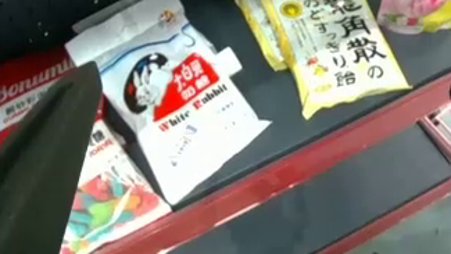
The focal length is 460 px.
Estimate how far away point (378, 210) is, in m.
0.880
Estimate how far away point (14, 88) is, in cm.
54.2
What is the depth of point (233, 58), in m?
0.536
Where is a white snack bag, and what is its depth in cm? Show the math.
Position in the image: (179, 102)
Edge pixels: (113, 15), (219, 164)
Size in the image = √((219 - 113)² + (164 - 15)²) = 183 px
True size ≈ 20.9 cm
Depth = focal length × true size / size in the image = 460 × 20.9 / 183 = 52.5 cm
